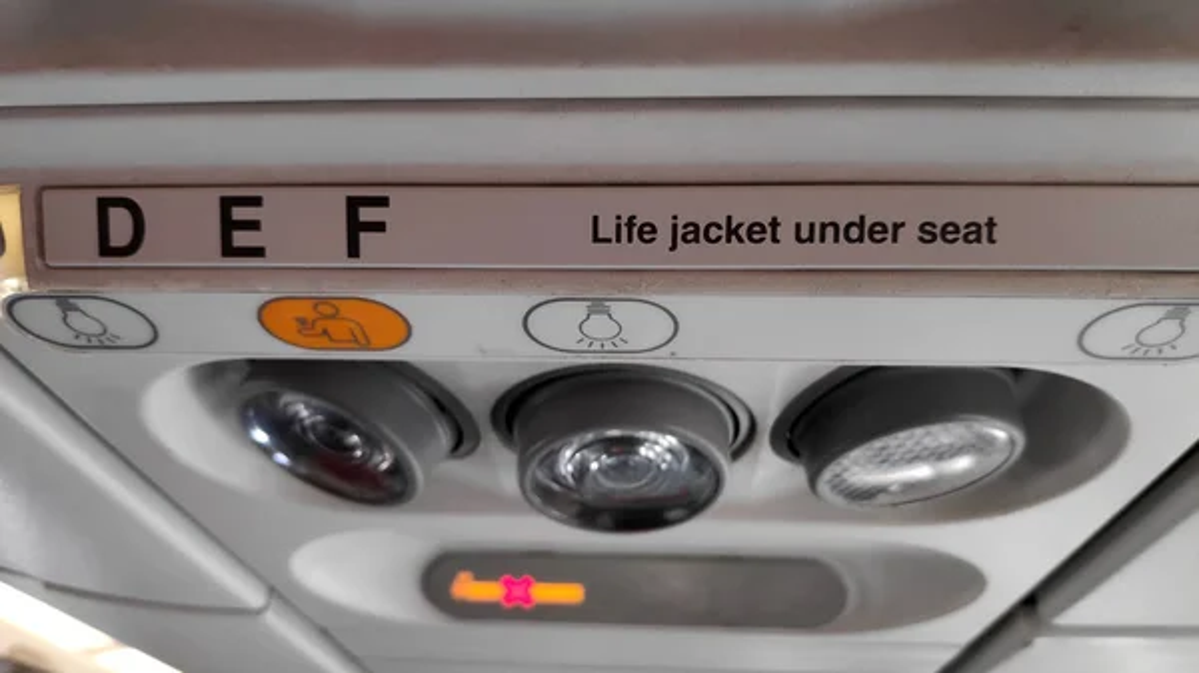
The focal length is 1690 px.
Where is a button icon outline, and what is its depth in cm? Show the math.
Pixel: (586, 314)
Edges: (522, 322), (678, 326)
Apparent span = sqrt((678 - 522)**2 + (326 - 322)**2) = 156 px
Real span ~ 2.4 cm
Distance from the camera = focal length * real span / apparent span = 1690 * 2.4 / 156 = 26.0 cm
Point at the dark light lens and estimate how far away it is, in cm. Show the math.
Pixel: (622, 480)
Edges: (528, 480), (720, 480)
Apparent span = 720 - 528 = 192 px
Real span ~ 3.7 cm
Distance from the camera = focal length * real span / apparent span = 1690 * 3.7 / 192 = 32.6 cm
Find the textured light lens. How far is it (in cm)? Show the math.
Pixel: (920, 464)
Edges: (816, 488), (1024, 438)
Apparent span = sqrt((1024 - 816)**2 + (488 - 438)**2) = 214 px
Real span ~ 4.1 cm
Distance from the camera = focal length * real span / apparent span = 1690 * 4.1 / 214 = 32.4 cm
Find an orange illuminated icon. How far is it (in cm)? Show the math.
Pixel: (334, 324)
Edges: (258, 316), (410, 330)
Apparent span = sqrt((410 - 258)**2 + (330 - 316)**2) = 153 px
Real span ~ 2.4 cm
Distance from the camera = focal length * real span / apparent span = 1690 * 2.4 / 153 = 26.5 cm
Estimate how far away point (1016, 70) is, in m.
0.237
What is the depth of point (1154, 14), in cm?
23.5
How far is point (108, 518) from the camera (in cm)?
34.0
